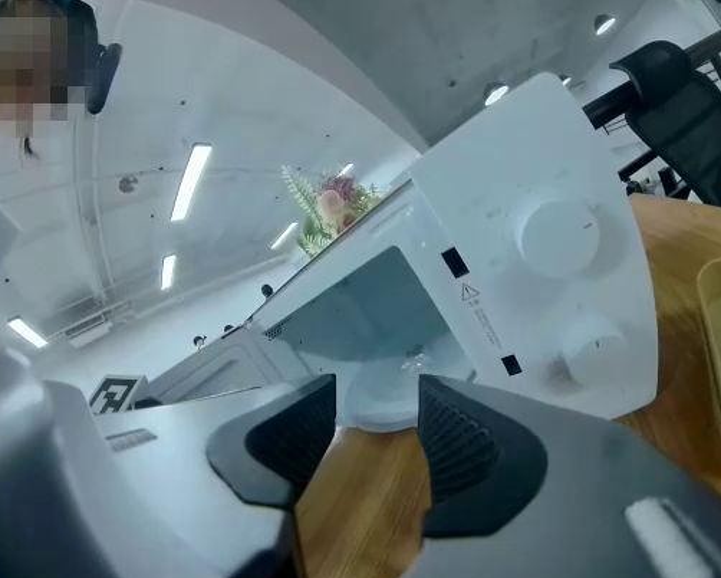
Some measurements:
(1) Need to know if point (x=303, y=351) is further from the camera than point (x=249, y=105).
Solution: No.
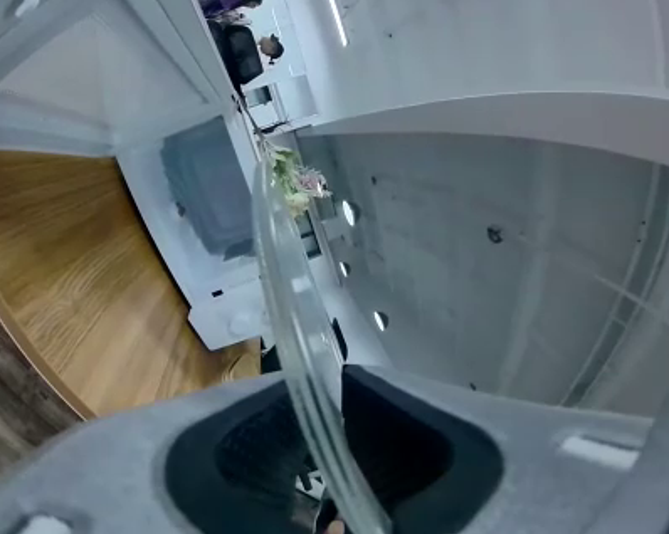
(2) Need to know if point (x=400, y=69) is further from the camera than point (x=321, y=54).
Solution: No.
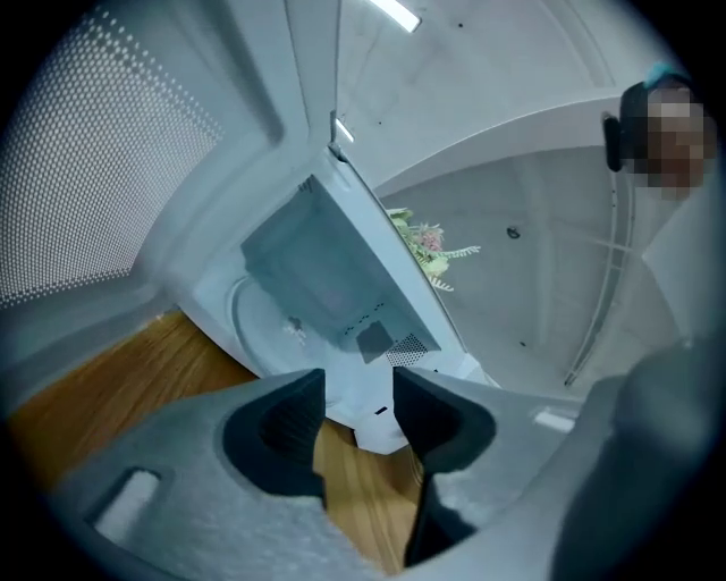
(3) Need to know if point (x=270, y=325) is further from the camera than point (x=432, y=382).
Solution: Yes.
